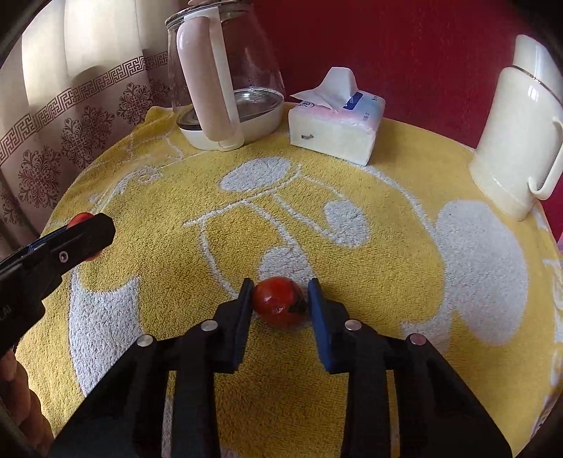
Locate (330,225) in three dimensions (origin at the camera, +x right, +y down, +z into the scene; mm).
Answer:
(37, -4, 151)

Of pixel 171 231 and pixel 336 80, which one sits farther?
pixel 336 80

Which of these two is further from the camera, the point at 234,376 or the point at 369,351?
the point at 234,376

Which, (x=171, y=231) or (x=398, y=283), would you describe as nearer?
(x=398, y=283)

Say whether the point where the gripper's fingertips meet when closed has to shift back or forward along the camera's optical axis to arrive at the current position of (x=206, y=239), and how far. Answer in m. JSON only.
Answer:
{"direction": "forward", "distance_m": 0.026}

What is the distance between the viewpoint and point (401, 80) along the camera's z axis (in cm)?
47.3

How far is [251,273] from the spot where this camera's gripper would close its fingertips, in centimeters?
2.3

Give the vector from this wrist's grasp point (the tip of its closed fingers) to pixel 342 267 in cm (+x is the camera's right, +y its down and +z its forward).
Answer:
(3.9, -1.3, 0.4)

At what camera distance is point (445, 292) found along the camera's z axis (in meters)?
0.114

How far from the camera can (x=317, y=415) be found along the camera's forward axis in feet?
0.265

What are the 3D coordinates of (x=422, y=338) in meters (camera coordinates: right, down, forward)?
(0.058, 0.043, 0.065)

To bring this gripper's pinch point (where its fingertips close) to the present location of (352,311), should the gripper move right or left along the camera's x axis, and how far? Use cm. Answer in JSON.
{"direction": "right", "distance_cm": 4.2}

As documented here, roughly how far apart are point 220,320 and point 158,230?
115 millimetres

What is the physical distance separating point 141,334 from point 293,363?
3.95 inches

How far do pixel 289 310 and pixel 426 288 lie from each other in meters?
0.095

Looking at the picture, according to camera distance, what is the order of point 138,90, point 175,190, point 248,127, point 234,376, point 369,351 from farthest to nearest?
1. point 138,90
2. point 248,127
3. point 175,190
4. point 234,376
5. point 369,351

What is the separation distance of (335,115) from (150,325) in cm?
23.7

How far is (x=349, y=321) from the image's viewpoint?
80 mm

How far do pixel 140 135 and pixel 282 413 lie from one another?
0.377 metres

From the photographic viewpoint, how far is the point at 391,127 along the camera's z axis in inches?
10.23

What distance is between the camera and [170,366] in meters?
0.065

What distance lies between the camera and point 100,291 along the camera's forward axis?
129 millimetres

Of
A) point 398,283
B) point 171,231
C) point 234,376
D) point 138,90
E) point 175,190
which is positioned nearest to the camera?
point 234,376

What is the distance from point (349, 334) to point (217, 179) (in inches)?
7.04

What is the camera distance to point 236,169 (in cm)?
21.0

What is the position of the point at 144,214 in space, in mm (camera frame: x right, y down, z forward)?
(-128, -16, 178)

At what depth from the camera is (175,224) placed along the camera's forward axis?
16.5 centimetres
